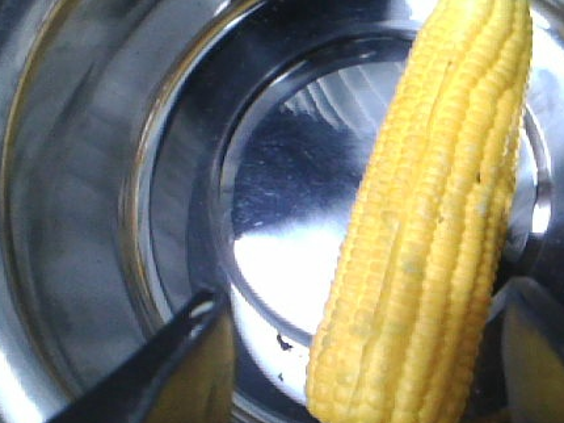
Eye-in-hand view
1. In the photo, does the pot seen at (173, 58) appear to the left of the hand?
yes
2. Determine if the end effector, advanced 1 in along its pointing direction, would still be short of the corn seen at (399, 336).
yes
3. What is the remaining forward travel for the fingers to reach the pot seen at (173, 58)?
approx. 15.1 cm
